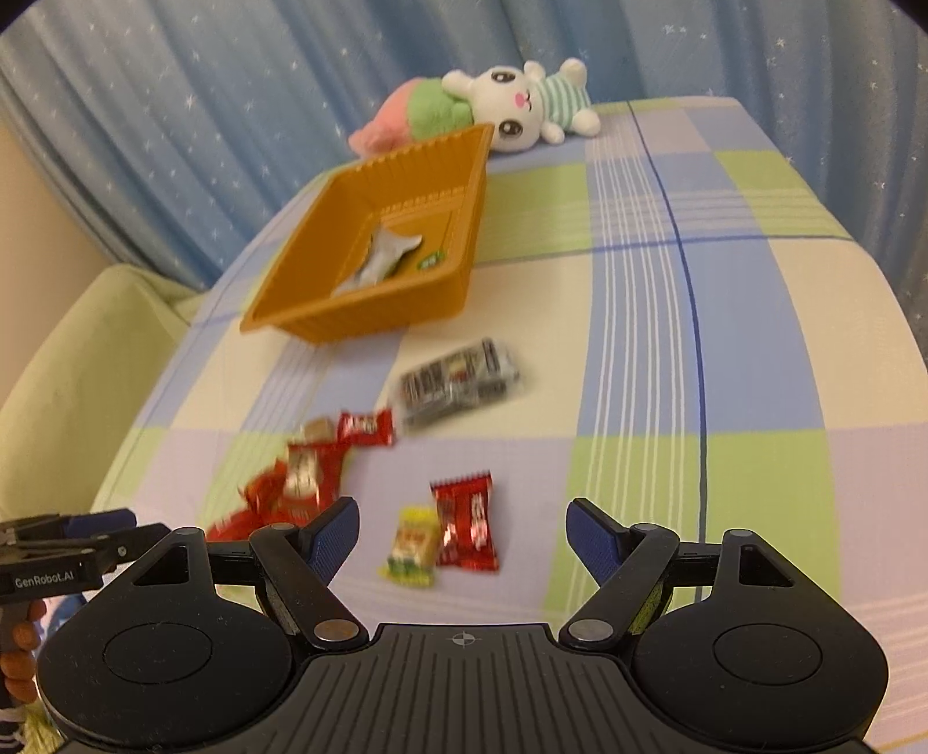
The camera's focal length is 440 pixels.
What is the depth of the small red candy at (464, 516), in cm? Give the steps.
Physical size ~ 4.9 cm
Opposite edges: (461, 479), (469, 569)
Apparent size = sqrt((469 - 461)**2 + (569 - 479)**2) = 90 px
Distance from the camera = focal length * physical size / apparent size = 440 * 4.9 / 90 = 24.0 cm
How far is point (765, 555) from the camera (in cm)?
7.1
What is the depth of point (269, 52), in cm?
58.5
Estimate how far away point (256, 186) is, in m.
0.890
